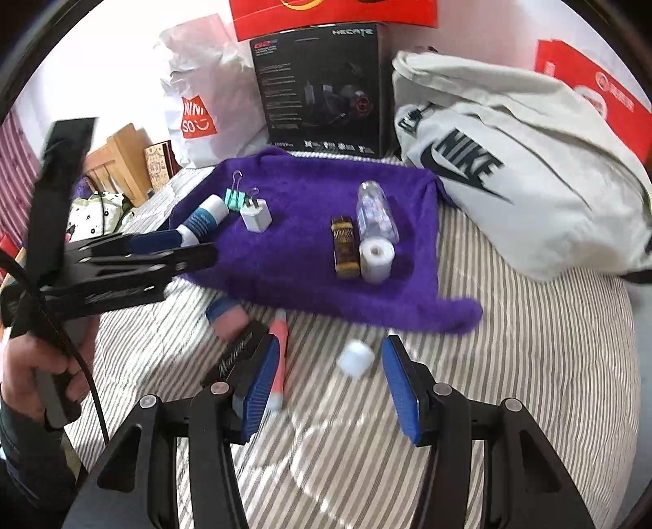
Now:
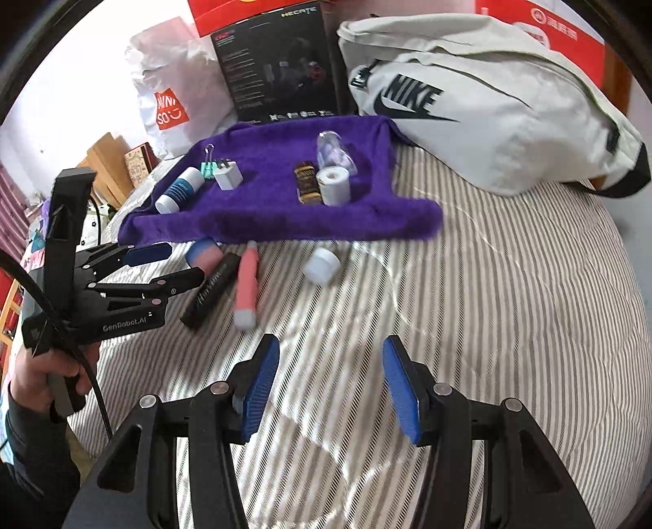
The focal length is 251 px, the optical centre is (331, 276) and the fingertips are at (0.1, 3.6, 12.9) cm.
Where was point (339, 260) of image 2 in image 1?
[374, 353]
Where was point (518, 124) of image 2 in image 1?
[574, 224]
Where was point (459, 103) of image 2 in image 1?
[518, 184]
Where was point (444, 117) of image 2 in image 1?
[498, 194]
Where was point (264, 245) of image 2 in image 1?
[294, 315]
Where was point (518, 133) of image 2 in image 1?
[571, 232]
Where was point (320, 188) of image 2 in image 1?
[360, 261]
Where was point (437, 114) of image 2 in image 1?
[492, 189]
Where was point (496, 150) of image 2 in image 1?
[544, 243]
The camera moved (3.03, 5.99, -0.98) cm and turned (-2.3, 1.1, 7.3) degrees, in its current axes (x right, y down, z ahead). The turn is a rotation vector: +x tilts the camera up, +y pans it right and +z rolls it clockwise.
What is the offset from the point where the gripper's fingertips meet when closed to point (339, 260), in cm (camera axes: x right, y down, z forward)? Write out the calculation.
In image 1: (374, 353)
Lens distortion: small
With the camera's turn undone = (374, 353) rotated by (2.3, -1.1, -7.3) degrees = (377, 336)
Disparity in y = 336 - 260 = 76 px
Pixels from centre = 336 - 276 = 60 px
Depth = (focal length × move down - pixels from centre × move ahead) / disparity = (251 × 5.99 - 60 × (-0.98)) / 76 = (1503.49 - (-58.8)) / 76 = 1562.29 / 76 = 20.6 cm
Right of the camera = (x - centre x) × depth / focal length = (339 - 331) × 20.6 / 251 = 0.7 cm
Down from the camera = (y - centre y) × depth / focal length = (260 - 276) × 20.6 / 251 = -1.3 cm
From the fingertips = (right, down, depth) - fingertips = (0.7, -1.3, 20.6) - (0.1, 3.6, 12.9) = (0.6, -4.9, 7.7) cm
Would closing now pinch that exact spot? no
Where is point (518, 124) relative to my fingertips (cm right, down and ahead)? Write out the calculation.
In image 1: (574, 224)
Lens distortion: too large to triangulate
Estimated depth ≈ 14.6 cm
Right of the camera ≈ 17.0 cm
Down from the camera ≈ -13.7 cm
From the fingertips = (right, down, depth) - fingertips = (17.0, -13.7, 14.6) - (0.1, 3.6, 12.9) = (16.9, -17.3, 1.7) cm
Would closing now pinch that exact spot? no
